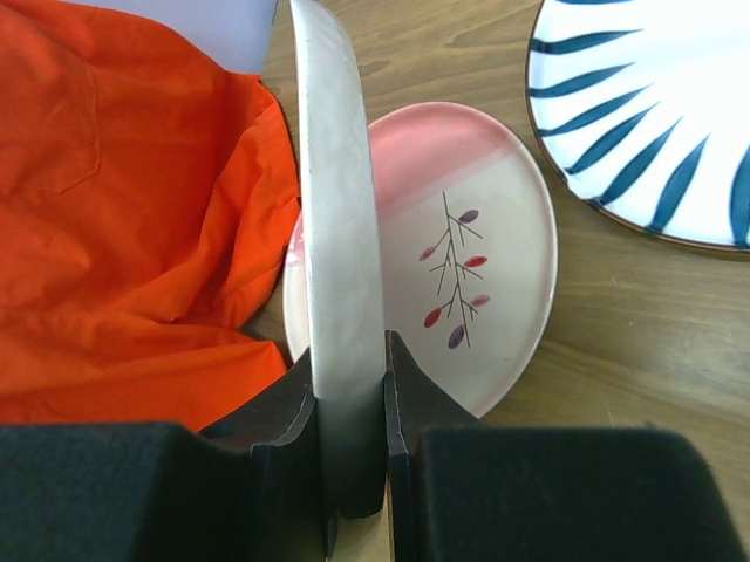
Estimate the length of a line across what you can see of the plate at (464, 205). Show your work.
Real span ≈ 17.6 cm
Edge pixels: (456, 105), (482, 415)
Span in the image = √((482 - 456)² + (415 - 105)²) = 311 px
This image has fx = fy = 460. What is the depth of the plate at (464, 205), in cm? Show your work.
Depth = focal length × real span / span in the image = 460 × 17.6 / 311 = 26.0 cm
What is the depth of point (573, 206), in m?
0.231
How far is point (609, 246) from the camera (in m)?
0.217
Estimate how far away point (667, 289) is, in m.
0.199
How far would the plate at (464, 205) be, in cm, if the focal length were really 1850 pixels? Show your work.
Depth = focal length × real span / span in the image = 1850 × 17.6 / 311 = 104.7 cm
